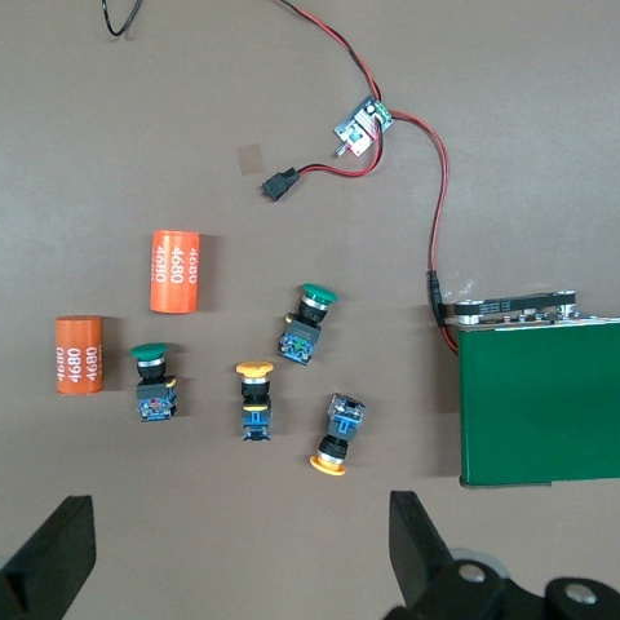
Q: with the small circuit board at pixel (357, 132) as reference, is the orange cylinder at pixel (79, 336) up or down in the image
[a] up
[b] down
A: [b] down
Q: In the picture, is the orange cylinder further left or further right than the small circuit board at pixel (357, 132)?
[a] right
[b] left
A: [b] left
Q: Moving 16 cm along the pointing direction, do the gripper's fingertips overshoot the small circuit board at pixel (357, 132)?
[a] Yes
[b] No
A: [b] No
